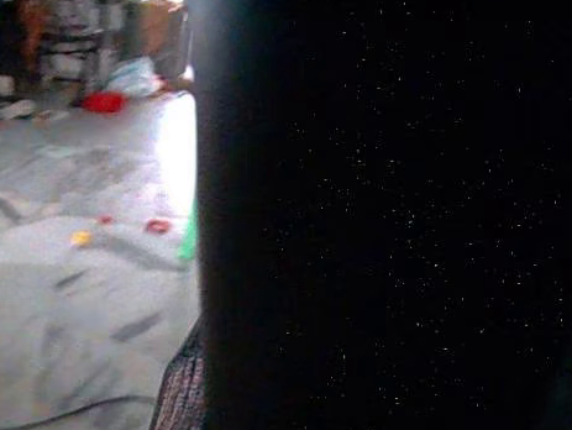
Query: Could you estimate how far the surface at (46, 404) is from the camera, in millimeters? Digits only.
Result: 926
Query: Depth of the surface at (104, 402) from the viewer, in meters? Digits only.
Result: 0.952
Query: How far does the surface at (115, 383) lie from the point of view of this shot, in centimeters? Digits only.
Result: 99.5
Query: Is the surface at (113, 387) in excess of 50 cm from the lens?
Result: yes
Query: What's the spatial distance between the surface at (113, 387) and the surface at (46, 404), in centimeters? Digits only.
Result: 12.4
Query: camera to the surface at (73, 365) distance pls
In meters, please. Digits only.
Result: 1.018
